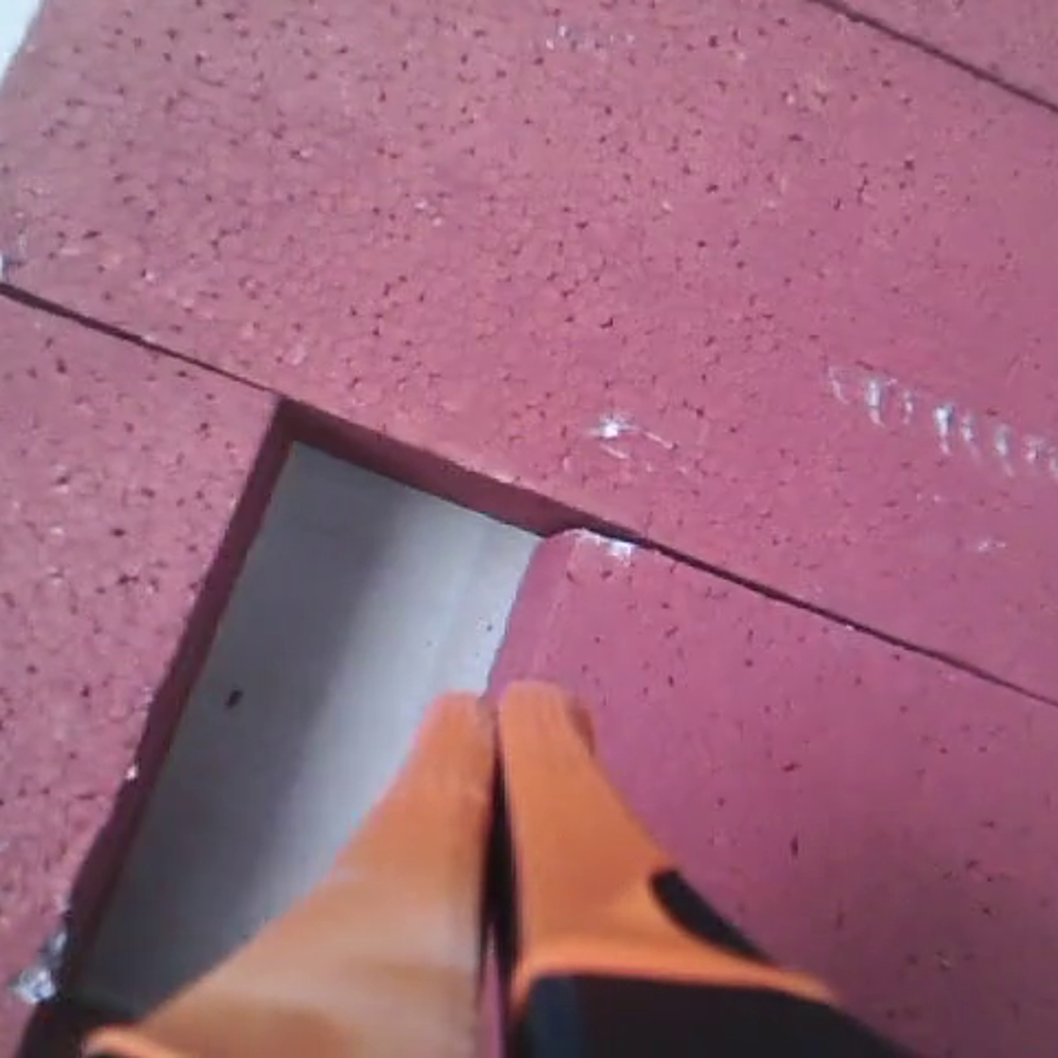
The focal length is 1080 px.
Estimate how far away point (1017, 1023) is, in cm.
20.4
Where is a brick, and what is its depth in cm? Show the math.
Location: (988, 860)
Opposite edges: (808, 967), (926, 660)
Size in pixels = √((926 - 808)² + (967 - 660)²) = 329 px
Real size ≈ 6.1 cm
Depth = focal length × real size / size in pixels = 1080 × 6.1 / 329 = 20.0 cm
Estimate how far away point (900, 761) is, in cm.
20.7
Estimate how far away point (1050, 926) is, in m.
0.207
